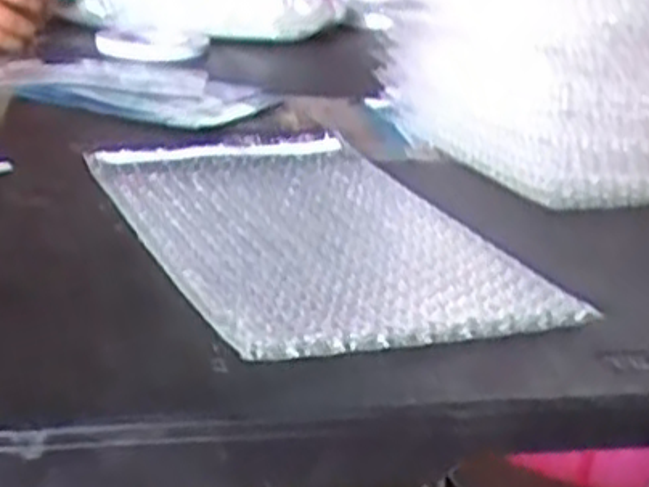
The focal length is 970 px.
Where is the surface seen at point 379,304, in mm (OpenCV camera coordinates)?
(27, 29, 465)

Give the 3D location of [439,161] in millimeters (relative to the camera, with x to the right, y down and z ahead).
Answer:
(89, -63, 749)

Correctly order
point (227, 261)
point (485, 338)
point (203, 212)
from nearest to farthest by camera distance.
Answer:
point (485, 338), point (227, 261), point (203, 212)

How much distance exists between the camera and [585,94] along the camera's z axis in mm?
607

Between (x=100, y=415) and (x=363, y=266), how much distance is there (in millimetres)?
187

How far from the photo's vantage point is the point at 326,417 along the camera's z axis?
15.40 inches

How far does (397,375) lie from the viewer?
0.415 metres

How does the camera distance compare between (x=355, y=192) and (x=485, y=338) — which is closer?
(x=485, y=338)

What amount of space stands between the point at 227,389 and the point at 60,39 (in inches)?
31.45

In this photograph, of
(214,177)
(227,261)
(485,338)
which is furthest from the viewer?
(214,177)

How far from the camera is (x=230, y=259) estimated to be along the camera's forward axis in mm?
511

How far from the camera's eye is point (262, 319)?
0.438 metres

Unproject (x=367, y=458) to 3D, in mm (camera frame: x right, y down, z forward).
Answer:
(17, 87, 391)

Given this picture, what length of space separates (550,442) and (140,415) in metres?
0.171

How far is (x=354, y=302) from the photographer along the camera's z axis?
46.4cm

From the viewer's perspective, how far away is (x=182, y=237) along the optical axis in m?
0.533

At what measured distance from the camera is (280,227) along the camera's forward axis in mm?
563

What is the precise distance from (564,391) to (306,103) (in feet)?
1.760

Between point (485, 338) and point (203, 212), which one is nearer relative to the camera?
point (485, 338)

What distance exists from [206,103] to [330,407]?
1.738ft

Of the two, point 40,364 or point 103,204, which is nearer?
point 40,364

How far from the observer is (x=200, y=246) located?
520mm

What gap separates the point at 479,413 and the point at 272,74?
2.652 feet
